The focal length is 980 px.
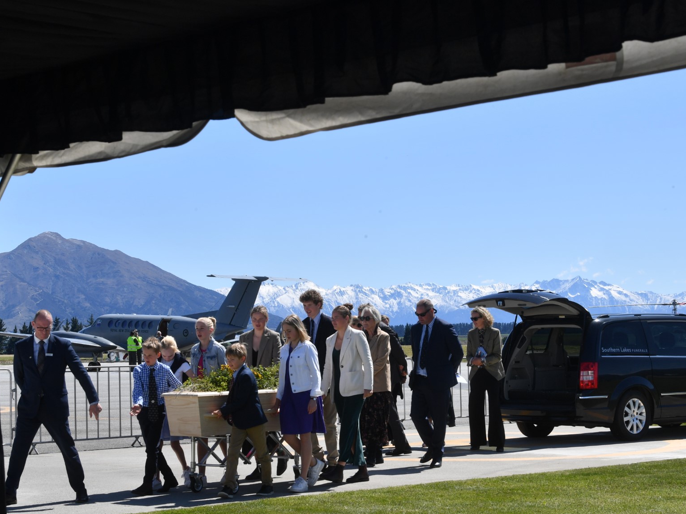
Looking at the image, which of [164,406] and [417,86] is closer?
[417,86]

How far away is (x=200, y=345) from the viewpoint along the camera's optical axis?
37.1 feet

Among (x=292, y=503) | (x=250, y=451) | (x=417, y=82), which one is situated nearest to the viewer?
(x=417, y=82)

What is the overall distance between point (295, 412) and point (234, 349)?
907 millimetres

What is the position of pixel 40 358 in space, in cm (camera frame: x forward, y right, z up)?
(962, -295, -99)

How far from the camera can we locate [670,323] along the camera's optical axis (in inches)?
588

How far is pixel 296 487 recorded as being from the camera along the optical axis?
10152 mm

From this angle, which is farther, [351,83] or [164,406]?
[164,406]

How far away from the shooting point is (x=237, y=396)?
32.6ft

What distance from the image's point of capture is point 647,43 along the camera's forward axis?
3.50 metres

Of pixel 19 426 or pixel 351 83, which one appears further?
pixel 19 426

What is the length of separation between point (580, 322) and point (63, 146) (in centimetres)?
1011

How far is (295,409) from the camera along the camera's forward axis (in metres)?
10.1

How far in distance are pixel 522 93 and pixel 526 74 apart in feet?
0.29

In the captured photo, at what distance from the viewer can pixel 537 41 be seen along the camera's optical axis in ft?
11.8

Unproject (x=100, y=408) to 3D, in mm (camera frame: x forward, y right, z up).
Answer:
(9892, -2432, -1520)

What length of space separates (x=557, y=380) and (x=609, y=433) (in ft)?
6.06

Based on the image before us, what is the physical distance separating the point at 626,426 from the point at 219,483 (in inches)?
249

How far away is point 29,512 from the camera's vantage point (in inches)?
365

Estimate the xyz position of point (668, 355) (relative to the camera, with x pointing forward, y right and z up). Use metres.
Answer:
(14.61, 4.90, -1.48)

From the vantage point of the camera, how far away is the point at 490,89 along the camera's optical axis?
4.05 meters

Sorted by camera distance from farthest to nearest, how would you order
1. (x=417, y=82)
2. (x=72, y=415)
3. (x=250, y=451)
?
(x=72, y=415)
(x=250, y=451)
(x=417, y=82)

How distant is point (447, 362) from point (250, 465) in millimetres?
2855
